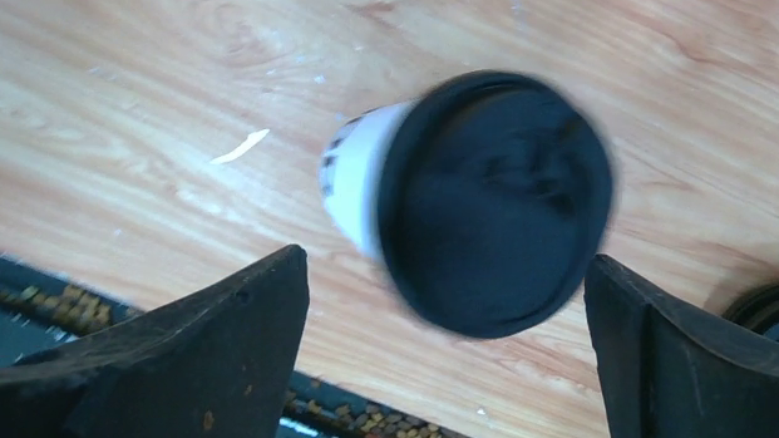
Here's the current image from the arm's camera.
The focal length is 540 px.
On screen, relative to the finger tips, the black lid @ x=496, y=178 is higher.
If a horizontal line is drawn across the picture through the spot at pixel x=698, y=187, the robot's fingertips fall below it.
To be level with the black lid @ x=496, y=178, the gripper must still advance 0.03 metres.
